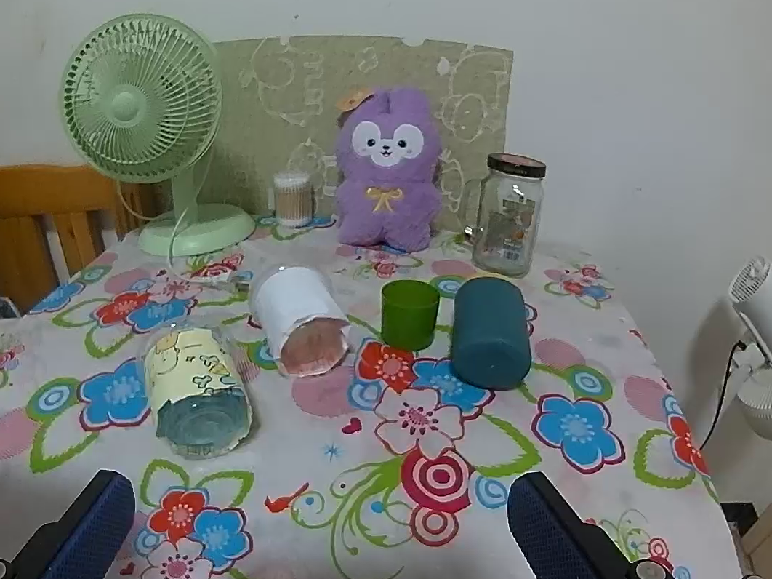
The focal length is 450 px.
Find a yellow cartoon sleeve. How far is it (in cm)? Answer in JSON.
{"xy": [195, 385], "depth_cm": 25.8}
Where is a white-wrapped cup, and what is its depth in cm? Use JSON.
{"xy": [299, 317], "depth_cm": 32.8}
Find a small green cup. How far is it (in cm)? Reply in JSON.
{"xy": [408, 310], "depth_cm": 36.6}
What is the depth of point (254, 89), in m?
0.580
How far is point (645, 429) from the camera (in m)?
0.292
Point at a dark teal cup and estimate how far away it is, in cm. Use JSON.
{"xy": [490, 332], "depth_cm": 32.4}
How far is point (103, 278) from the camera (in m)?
0.522
